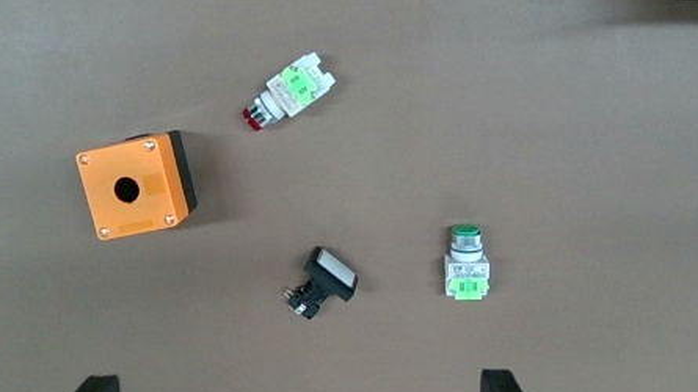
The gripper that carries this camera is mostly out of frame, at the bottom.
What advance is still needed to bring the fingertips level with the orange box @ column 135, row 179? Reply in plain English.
The forward distance from the fingertips along the tool axis to the orange box @ column 135, row 179 is 0.338 m.
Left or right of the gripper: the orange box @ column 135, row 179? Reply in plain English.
Aligning the TCP with the orange box @ column 135, row 179 requires a shift to the left.
